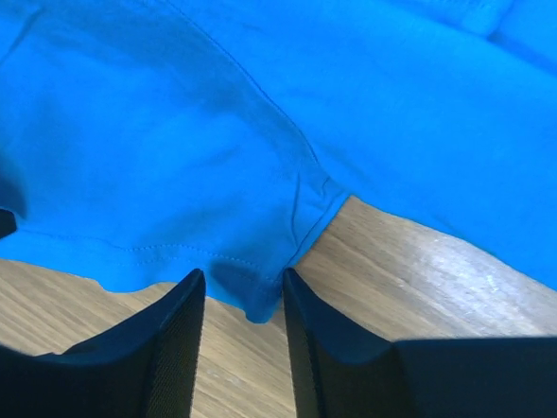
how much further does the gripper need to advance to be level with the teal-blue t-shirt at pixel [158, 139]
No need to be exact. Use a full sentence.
Along the gripper's pointing direction, the teal-blue t-shirt at pixel [158, 139] lies ahead of the fingertips by 4 centimetres.

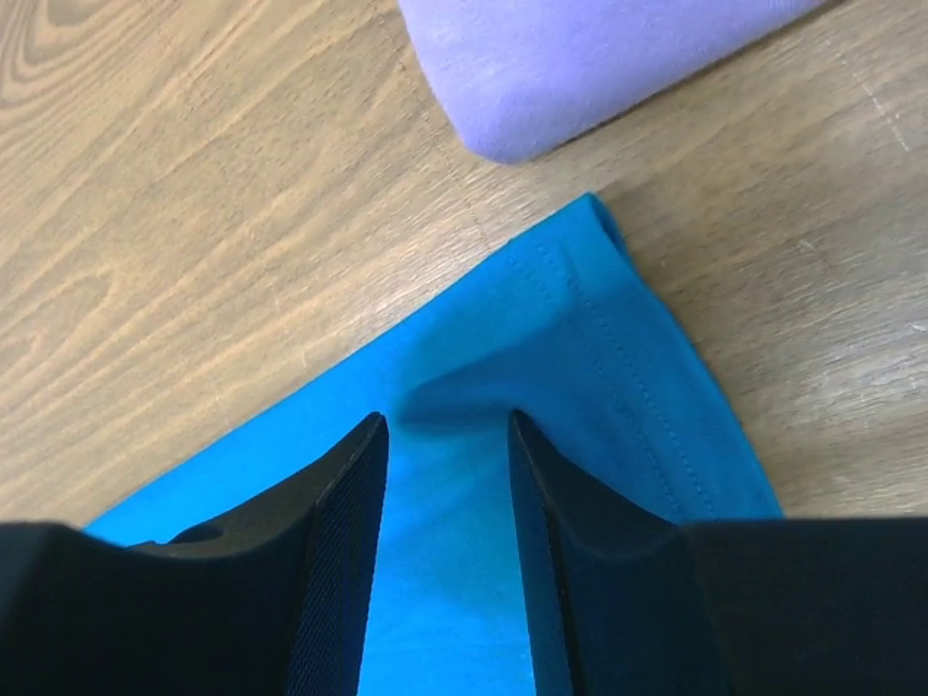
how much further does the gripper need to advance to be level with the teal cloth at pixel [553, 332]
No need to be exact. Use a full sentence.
Along the gripper's pointing direction, the teal cloth at pixel [553, 332] lies ahead of the fingertips by 1 centimetre.

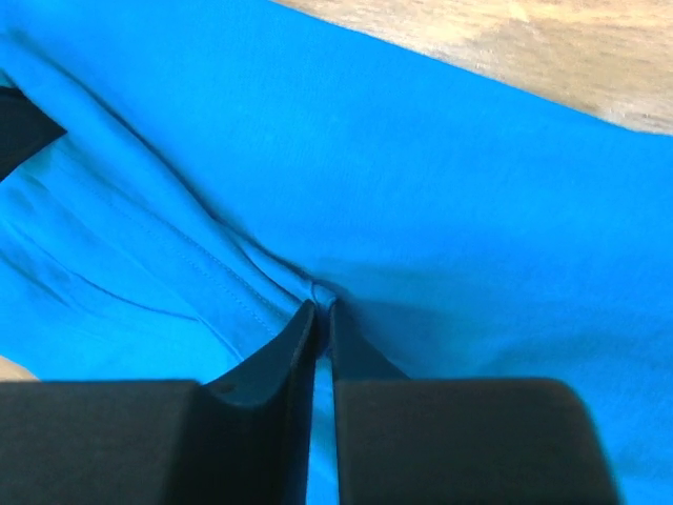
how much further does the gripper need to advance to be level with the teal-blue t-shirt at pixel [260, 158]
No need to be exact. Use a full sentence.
Along the gripper's pointing direction, the teal-blue t-shirt at pixel [260, 158] lies ahead of the fingertips by 4 centimetres.

